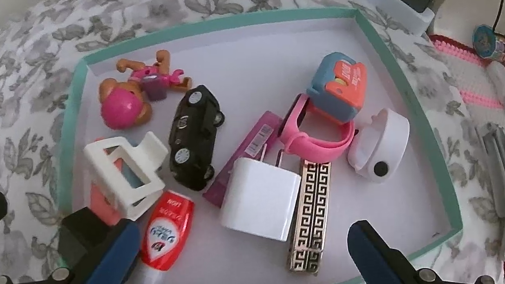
For the white round case @ (380, 146) to end up where the gold-patterned bar @ (311, 219) is, the camera-frame move is 4.2 cm to the left, 4.7 cm down and 1.4 cm forward.
Which way the white charger plug moves to reach the shallow tray @ (417, 105), left or right in the image: right.
The horizontal direction the black toy car must move in the image to reach the blue-and-orange tape measure is right.
